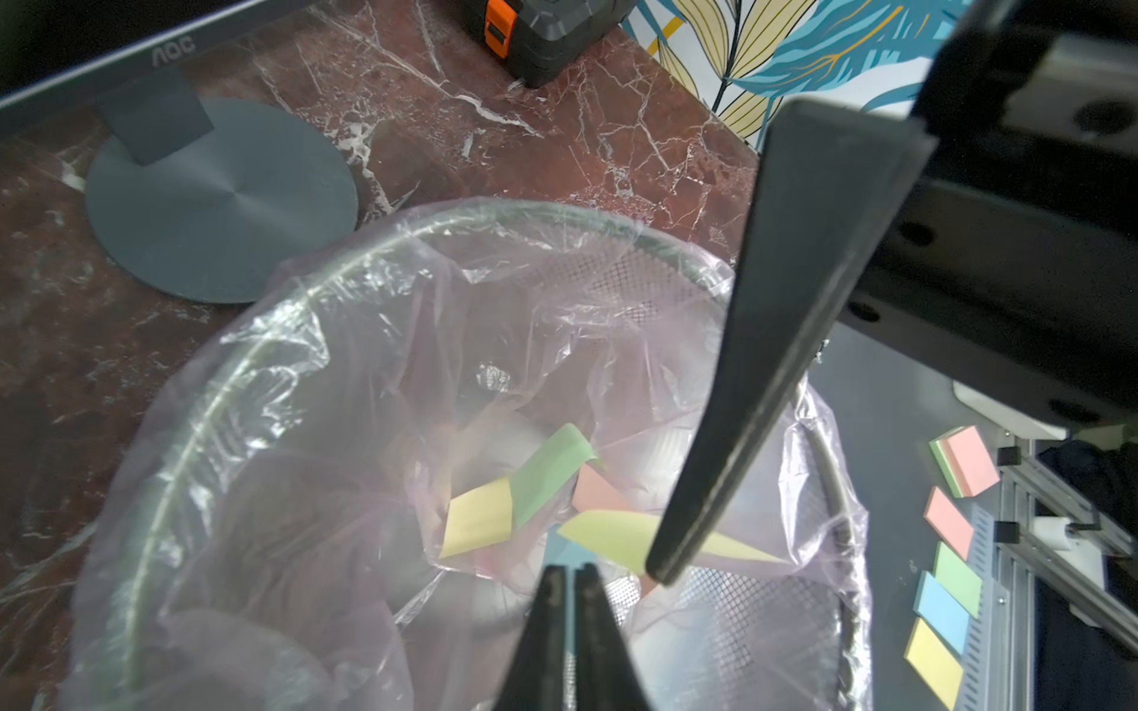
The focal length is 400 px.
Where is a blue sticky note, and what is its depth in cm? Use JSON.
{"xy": [938, 605], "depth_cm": 49.9}
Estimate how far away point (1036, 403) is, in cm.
8.3
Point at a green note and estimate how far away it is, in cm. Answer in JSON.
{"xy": [954, 573], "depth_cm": 52.3}
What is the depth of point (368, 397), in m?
0.14
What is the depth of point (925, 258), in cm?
8.5
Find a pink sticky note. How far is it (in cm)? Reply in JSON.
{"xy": [942, 514], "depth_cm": 54.6}
